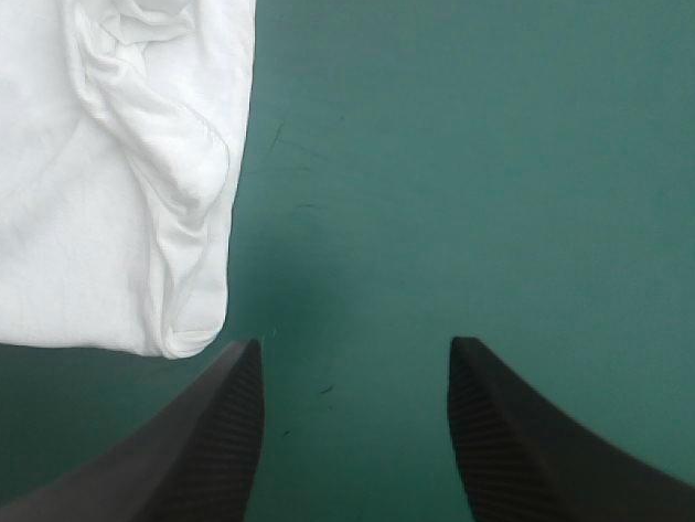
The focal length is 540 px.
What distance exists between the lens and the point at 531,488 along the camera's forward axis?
7.4 cm

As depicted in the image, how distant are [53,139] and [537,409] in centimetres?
28.6

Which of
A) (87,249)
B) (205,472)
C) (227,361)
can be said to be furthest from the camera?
(87,249)

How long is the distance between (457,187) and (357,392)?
0.438 ft

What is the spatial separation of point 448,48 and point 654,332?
21.7 cm

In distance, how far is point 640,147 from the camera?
0.343 meters

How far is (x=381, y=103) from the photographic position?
12.46 inches

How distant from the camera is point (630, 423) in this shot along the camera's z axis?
0.344 metres

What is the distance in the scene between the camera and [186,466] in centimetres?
7.4

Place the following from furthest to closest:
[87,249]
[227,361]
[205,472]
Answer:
[87,249] → [227,361] → [205,472]

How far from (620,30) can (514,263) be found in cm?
16.2

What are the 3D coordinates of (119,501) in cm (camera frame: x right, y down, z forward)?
(-2.7, 2.8, 6.5)

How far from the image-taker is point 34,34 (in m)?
0.283

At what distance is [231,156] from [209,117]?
0.96 inches

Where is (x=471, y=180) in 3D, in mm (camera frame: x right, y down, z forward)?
(74, -48, 326)

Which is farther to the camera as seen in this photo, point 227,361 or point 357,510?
point 357,510

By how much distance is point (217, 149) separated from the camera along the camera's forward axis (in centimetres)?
30.1

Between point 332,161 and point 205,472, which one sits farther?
point 332,161

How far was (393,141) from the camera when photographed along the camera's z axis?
1.043 feet

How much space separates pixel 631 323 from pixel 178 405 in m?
0.324

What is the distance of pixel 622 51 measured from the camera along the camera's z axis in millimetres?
340

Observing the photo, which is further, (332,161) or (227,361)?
(332,161)

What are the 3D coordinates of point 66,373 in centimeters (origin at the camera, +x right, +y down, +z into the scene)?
(-14.7, 5.9, 29.1)
